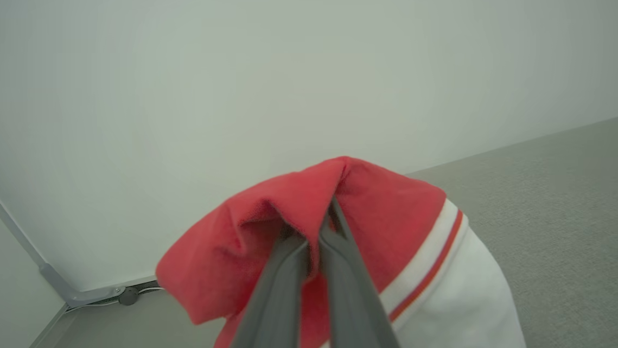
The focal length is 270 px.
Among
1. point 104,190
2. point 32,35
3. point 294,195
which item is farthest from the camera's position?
point 104,190

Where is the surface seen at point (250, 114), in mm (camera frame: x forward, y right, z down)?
(725, -158, -162)

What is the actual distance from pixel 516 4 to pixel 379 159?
1.721 ft

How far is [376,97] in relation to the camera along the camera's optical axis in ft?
2.43

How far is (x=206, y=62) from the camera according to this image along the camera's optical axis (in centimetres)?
66.1

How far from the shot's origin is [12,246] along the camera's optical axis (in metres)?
0.73

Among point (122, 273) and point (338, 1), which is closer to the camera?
point (338, 1)

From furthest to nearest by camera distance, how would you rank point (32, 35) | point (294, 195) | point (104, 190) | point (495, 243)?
point (104, 190), point (32, 35), point (495, 243), point (294, 195)

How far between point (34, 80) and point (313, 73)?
702 mm

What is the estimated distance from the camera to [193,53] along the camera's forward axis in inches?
25.53

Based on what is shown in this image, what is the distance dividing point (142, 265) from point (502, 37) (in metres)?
1.28

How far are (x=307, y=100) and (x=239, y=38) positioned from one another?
0.23m

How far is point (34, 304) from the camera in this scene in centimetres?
74.4

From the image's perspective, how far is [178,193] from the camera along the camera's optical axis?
0.79 m

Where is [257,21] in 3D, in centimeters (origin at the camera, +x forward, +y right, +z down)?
(63.1, -12.2, -36.2)

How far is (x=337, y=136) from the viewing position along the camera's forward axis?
30.59 inches

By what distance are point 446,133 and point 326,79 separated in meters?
0.40

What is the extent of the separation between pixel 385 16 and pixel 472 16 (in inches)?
8.99

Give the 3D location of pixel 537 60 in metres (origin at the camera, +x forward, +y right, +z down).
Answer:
(0.741, 0.644, -0.320)

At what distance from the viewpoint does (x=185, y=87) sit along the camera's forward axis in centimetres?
68.0

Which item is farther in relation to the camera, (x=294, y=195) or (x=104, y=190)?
(x=104, y=190)

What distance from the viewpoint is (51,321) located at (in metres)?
0.78

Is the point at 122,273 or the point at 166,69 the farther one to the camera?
the point at 122,273
